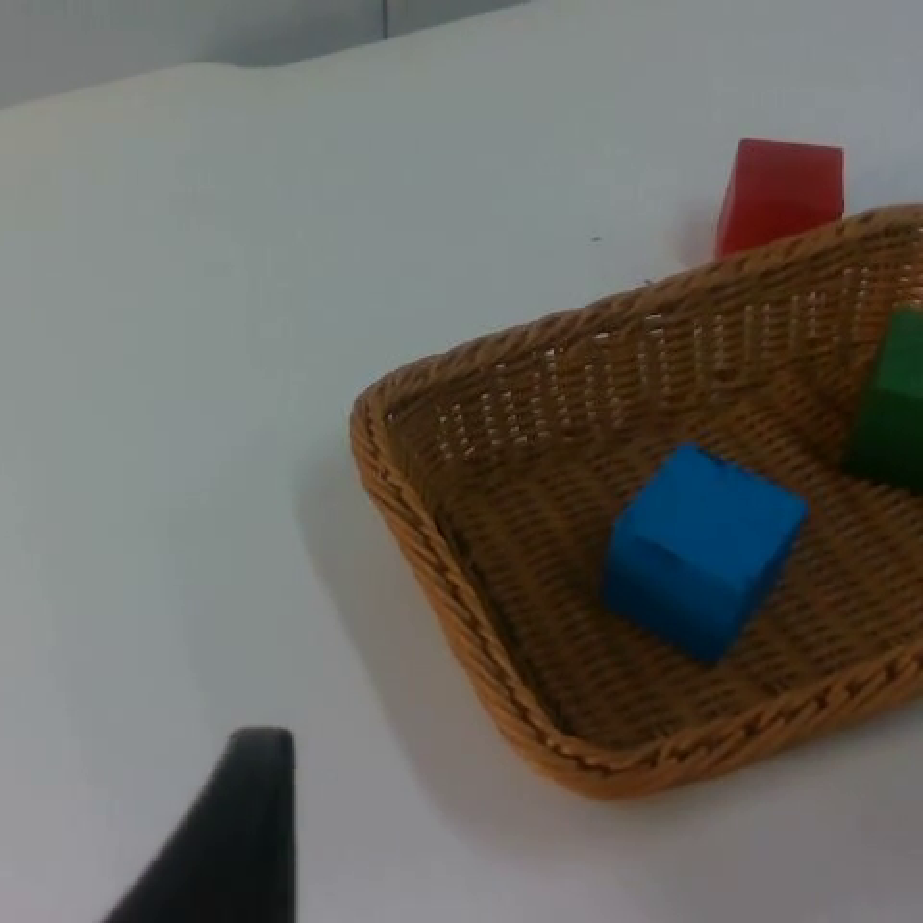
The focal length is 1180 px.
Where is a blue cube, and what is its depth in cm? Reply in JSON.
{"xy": [702, 539], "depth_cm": 41.3}
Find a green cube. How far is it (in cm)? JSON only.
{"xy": [887, 437], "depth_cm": 46.7}
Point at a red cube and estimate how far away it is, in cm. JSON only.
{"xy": [783, 191], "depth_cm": 55.1}
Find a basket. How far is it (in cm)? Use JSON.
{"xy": [506, 447], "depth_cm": 49.7}
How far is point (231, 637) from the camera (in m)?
0.470
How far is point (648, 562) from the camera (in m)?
0.420
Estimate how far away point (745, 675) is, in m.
0.436
